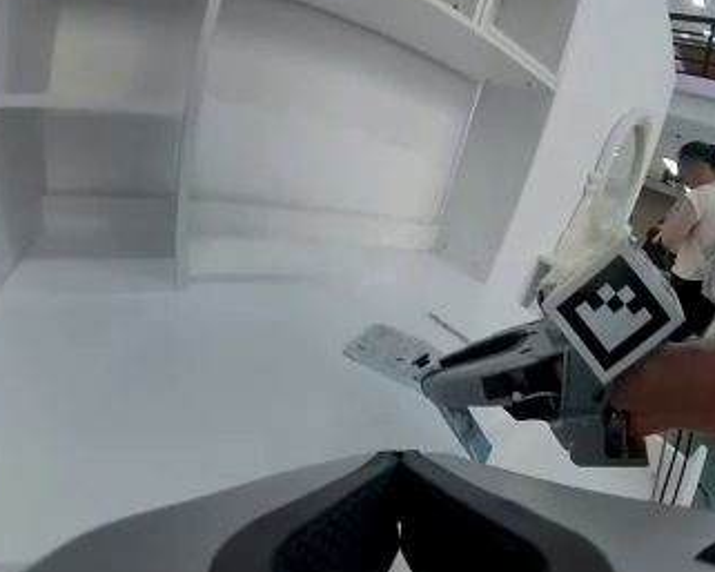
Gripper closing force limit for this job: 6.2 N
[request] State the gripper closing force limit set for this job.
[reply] The gripper closing force limit is 6.2 N.
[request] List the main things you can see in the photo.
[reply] There is a white desk with shelves, a gripper with a black-and-white marker, a flat pale packet, an ornate white-framed mirror and a person in the background.
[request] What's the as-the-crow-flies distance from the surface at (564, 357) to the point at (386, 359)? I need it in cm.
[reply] approx. 27.4 cm
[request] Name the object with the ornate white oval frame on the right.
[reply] It is a mirror.
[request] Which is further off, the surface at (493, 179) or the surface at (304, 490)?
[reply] the surface at (493, 179)
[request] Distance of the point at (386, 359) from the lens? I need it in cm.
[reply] approx. 44.1 cm
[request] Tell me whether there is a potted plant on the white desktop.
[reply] No, there isn't.
